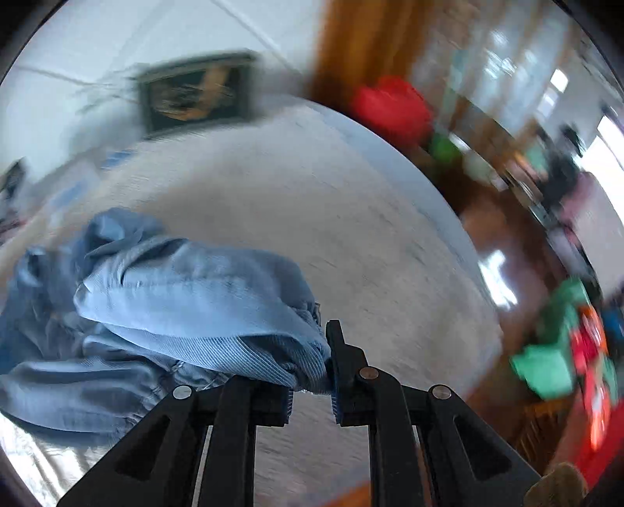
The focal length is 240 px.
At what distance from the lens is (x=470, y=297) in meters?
0.342

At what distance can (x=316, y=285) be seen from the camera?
30.9 centimetres

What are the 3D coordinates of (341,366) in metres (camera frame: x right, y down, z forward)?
(0.011, 0.037, 0.080)

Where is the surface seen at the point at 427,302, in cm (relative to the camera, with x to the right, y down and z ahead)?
(17.4, 5.8, 32.3)

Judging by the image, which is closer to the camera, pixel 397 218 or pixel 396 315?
pixel 396 315

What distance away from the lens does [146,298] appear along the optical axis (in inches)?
3.22

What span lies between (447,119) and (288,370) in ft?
5.225

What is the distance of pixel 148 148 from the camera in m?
0.394

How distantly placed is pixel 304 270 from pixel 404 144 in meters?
0.890

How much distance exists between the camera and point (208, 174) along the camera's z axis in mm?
377

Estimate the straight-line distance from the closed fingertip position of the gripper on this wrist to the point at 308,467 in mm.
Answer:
202

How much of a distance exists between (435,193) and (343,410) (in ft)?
1.721

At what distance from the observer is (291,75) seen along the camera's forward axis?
0.712m

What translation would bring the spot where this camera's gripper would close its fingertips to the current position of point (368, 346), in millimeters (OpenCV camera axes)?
(71, 66, 150)

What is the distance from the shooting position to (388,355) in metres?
0.275

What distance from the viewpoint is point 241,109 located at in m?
0.460

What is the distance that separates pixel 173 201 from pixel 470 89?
5.160ft

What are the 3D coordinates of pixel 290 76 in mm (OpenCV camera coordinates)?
(-74, -716, 716)

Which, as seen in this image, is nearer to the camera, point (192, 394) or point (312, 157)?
point (192, 394)

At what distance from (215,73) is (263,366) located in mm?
541

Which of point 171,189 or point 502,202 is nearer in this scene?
point 171,189

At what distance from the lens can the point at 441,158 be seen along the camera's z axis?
1.147 metres

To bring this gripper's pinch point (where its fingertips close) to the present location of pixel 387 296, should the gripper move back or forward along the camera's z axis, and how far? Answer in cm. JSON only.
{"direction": "forward", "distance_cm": 18.9}

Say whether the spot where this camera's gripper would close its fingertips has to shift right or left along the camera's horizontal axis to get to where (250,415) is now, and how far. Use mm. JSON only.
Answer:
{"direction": "left", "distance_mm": 19}

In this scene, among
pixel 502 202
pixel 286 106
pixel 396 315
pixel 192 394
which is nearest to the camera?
pixel 192 394

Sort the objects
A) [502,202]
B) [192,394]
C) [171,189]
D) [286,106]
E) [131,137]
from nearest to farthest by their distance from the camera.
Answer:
[192,394] → [171,189] → [131,137] → [286,106] → [502,202]

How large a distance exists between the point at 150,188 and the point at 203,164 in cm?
10.8
